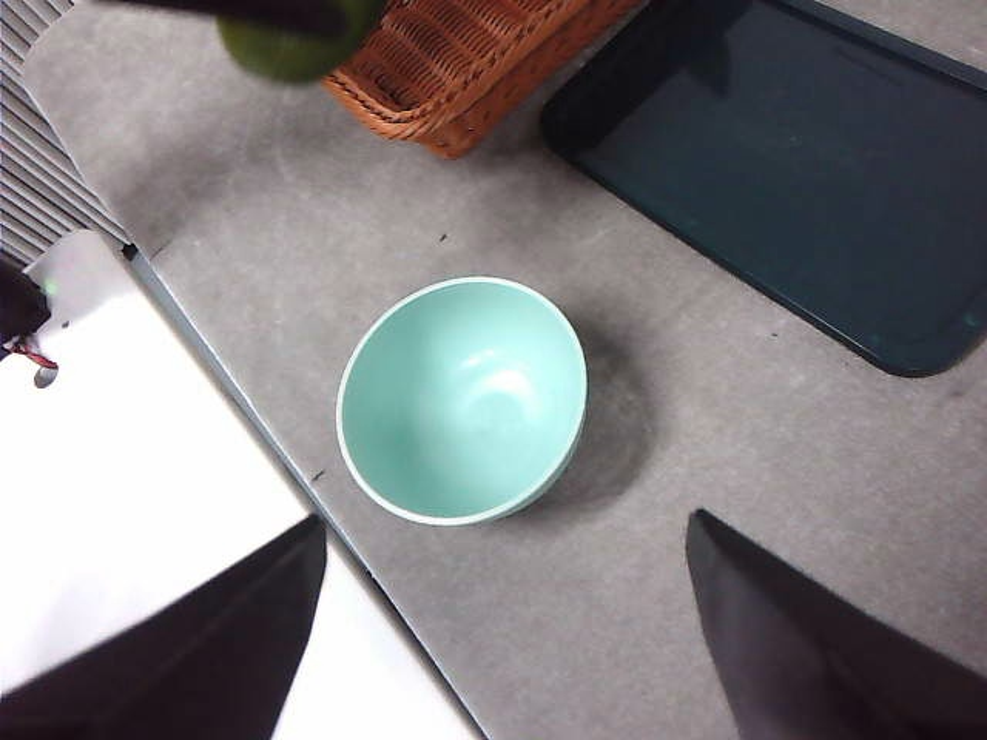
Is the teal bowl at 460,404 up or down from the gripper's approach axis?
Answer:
Down
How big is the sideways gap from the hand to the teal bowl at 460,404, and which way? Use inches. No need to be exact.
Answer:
Left 1 inch
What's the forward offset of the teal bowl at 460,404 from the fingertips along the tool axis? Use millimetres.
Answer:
233 millimetres
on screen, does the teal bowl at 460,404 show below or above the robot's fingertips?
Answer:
Above
